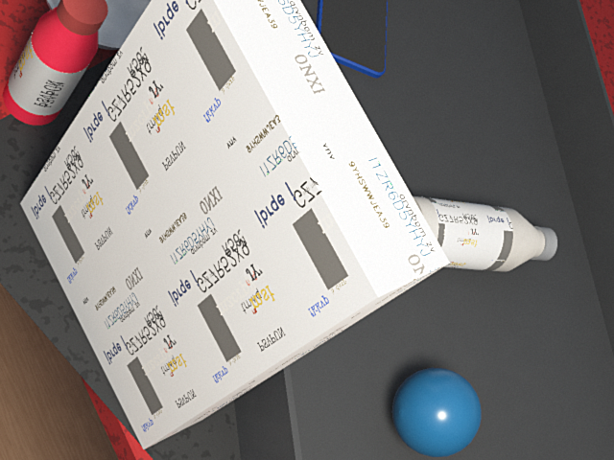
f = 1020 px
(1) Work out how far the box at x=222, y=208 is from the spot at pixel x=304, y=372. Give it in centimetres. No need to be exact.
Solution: 27 centimetres.
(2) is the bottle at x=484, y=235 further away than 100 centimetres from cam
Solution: No.
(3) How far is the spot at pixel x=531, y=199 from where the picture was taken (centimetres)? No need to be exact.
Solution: 98 centimetres.
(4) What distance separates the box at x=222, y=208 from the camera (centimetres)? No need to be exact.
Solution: 53 centimetres.
